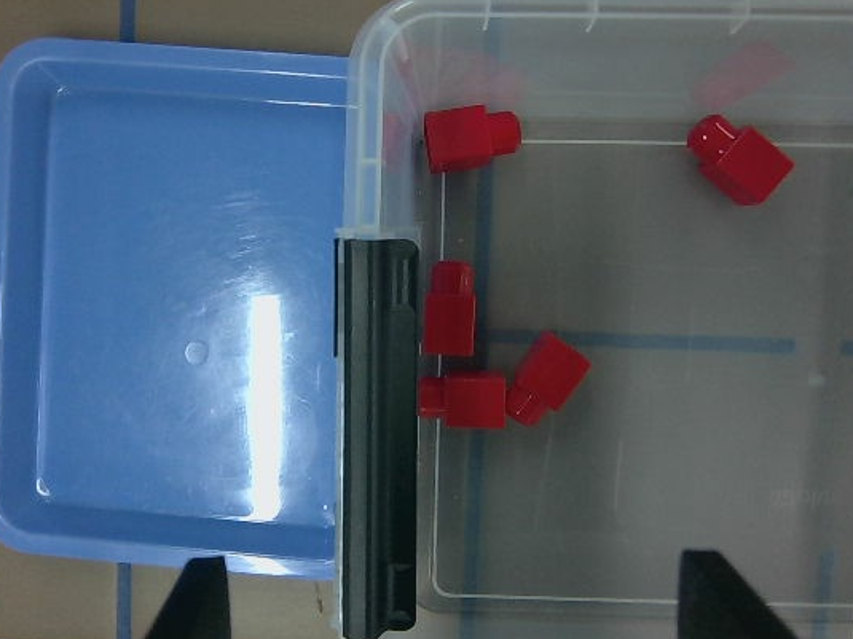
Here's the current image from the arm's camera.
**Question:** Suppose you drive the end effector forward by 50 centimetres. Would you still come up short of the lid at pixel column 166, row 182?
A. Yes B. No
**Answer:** B.

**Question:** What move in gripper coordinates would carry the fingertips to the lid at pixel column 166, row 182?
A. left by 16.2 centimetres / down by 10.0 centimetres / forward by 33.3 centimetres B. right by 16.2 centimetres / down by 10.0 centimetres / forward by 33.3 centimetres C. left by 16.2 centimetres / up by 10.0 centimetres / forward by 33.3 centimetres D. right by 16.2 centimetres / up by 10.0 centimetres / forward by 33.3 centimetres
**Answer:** C.

